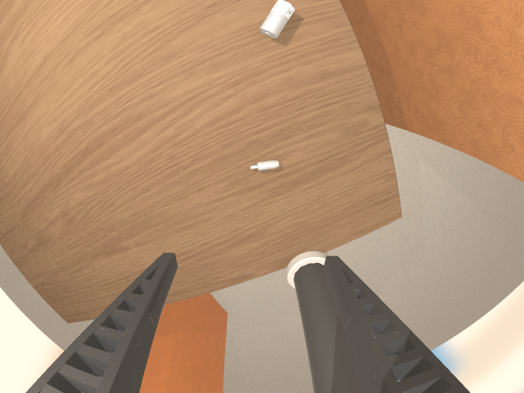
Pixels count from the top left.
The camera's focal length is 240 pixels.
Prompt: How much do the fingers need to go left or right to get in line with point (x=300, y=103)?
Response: Right by 6.7 cm

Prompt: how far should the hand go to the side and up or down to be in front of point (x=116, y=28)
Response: Left by 20.4 cm, then up by 19.8 cm

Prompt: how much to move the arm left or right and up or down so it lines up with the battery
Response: Right by 3.1 cm, then up by 17.4 cm

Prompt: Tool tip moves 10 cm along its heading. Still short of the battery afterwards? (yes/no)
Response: Yes

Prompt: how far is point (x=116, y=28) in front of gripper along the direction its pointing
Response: About 25.0 cm

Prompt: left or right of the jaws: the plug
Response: Right

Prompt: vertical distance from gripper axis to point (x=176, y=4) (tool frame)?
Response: Up by 21.6 cm

